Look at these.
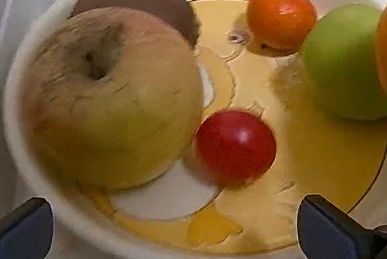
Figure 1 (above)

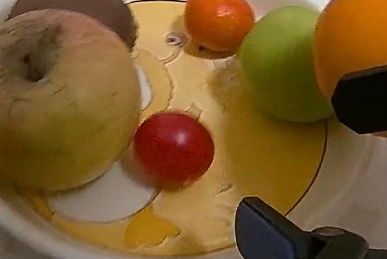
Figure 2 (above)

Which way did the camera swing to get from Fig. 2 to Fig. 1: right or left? Left.
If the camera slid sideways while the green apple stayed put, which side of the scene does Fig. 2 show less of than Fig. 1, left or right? Left.
